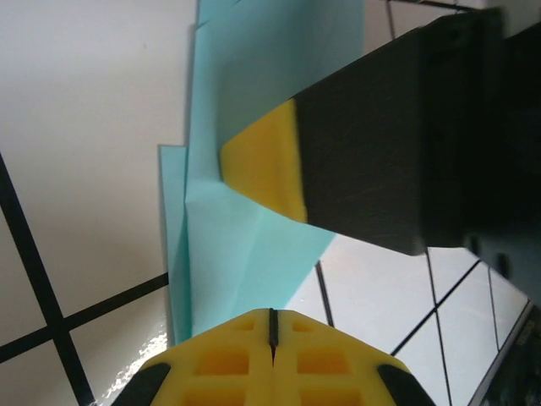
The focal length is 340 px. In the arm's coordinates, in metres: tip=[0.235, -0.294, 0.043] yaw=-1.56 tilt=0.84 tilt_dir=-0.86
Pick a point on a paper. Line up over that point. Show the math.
Paper: at (245, 245)
Going straight down, the gripper lands at: (211, 303)
Gap right in the image: about 0.014 m
Gap up in the image: about 0.020 m
Image right, in the arm's axes = (cos(yaw), sin(yaw)) = (cos(-1.56), sin(-1.56)) = (0.011, -1.000)
Image up, in the arm's axes = (-sin(yaw), cos(yaw)) = (1.000, 0.011)
Move = gap right * image right + gap up * image up = 0.014 * (0.011, -1.000) + 0.020 * (1.000, 0.011) = (0.020, -0.014) m
Target = tip + move = (0.235, -0.294) + (0.020, -0.014) = (0.255, -0.308) m
Distance to move = sqrt(0.020^2 + (-0.014)^2) = 0.024 m
Already lined up (within 0.02 m)? 0.024 >= 0.02, so no
